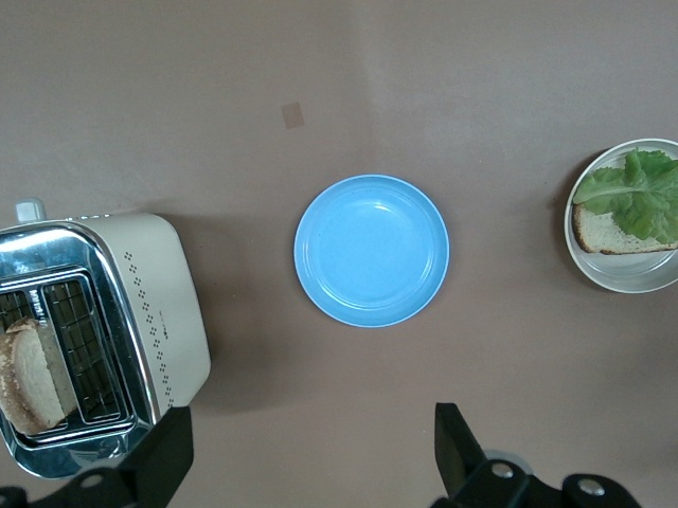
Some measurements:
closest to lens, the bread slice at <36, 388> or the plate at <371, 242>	bread slice
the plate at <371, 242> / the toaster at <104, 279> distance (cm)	30.9
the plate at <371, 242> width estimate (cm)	19.9
